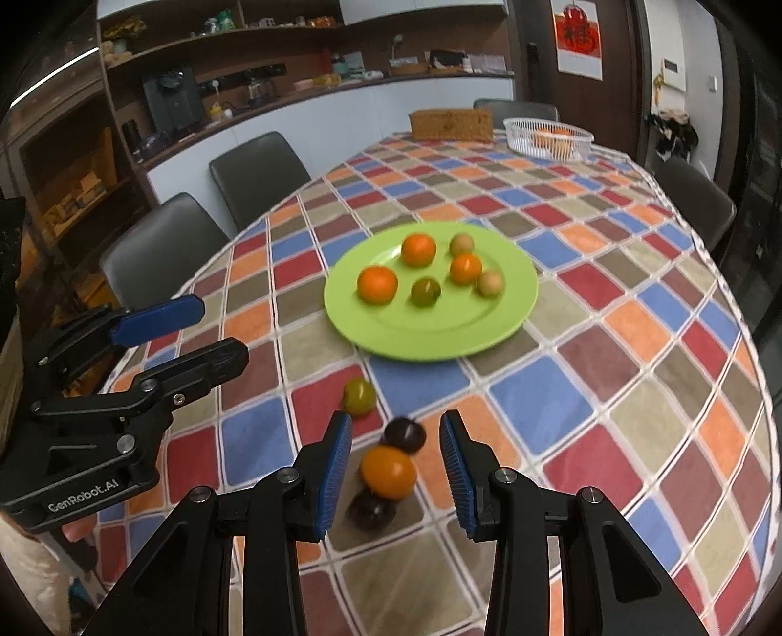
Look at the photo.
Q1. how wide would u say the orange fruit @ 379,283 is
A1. Around 39 mm across.

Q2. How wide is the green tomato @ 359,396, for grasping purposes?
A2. Somewhere near 25 mm.

